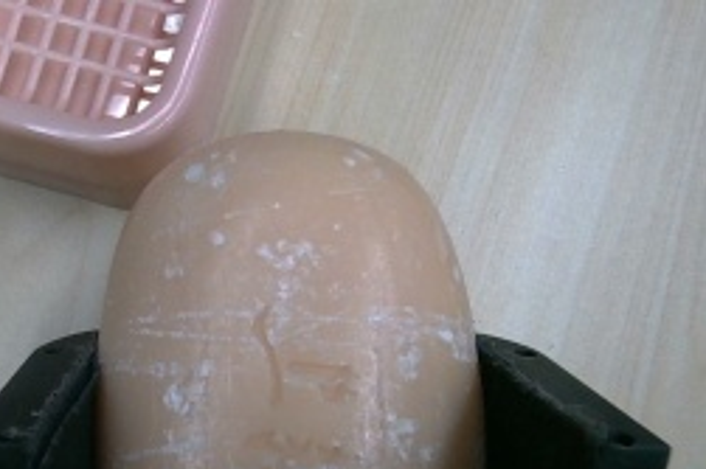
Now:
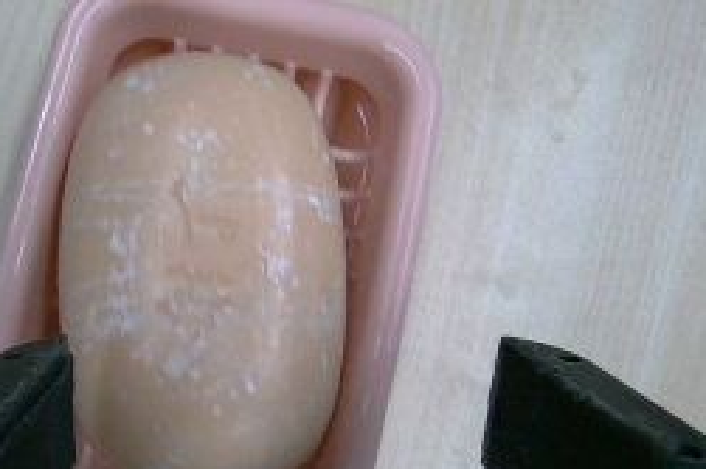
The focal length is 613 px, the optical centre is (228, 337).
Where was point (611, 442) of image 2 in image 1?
on the gripper
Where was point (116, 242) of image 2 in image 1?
moved
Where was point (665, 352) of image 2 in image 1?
[530, 67]
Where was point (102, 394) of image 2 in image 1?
moved
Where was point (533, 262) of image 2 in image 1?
out of view
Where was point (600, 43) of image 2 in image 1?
out of view
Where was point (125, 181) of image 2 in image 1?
moved
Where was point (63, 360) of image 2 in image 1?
on the gripper
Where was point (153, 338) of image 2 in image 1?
moved
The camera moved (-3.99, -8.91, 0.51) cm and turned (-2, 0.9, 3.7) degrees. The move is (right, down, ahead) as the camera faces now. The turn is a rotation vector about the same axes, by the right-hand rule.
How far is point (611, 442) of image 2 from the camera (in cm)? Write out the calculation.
Match in image 1: it moves with the camera, so can't triangulate
Depth by eye ≈ 7.4 cm
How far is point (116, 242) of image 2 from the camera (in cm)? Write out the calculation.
Match in image 1: it moved, so can't triangulate
Depth by eye ≈ 11.7 cm
